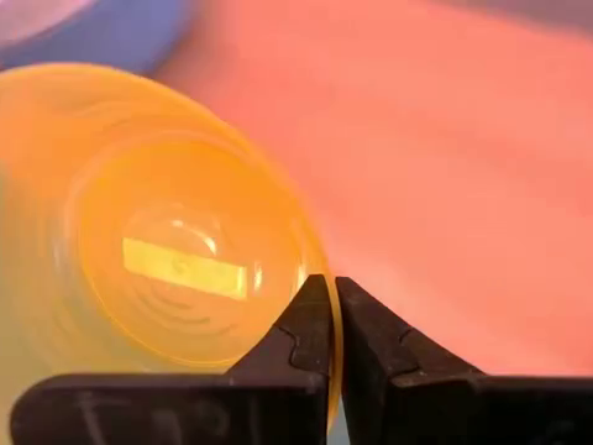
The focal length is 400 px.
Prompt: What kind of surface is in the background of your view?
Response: It is a blurry, reddish-pink surface.

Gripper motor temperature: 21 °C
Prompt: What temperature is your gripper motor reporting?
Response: My gripper motor is reporting 21 °C.

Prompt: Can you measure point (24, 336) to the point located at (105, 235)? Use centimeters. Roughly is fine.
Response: Approx. 5 cm.

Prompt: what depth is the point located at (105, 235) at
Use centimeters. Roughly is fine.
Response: Approx. 14 cm.

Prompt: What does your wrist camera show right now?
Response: Dark gripper fingers are closed around the rim of a translucent orange bowl, with a blurry reddish surface and a blue round object behind it.

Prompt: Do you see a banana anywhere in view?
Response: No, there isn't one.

